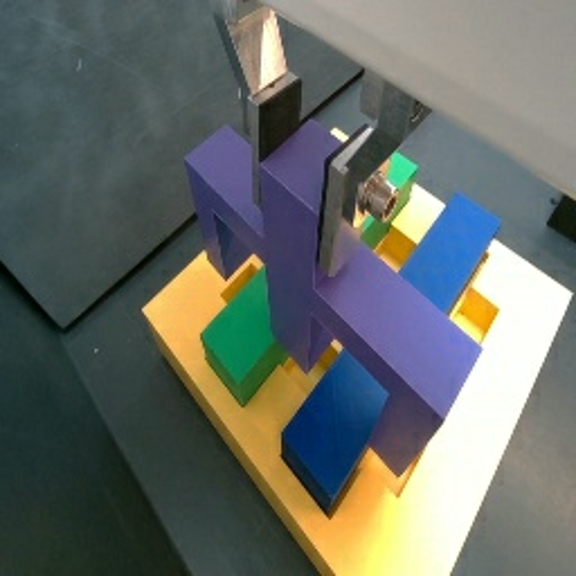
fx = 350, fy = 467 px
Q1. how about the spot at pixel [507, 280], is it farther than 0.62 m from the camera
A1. No.

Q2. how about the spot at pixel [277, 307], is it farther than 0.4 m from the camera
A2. No.

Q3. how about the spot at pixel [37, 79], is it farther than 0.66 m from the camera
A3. No.

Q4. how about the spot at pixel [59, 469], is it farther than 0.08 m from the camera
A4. Yes.

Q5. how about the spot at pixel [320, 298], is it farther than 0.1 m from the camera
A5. Yes.

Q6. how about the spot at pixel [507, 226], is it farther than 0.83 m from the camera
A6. No.

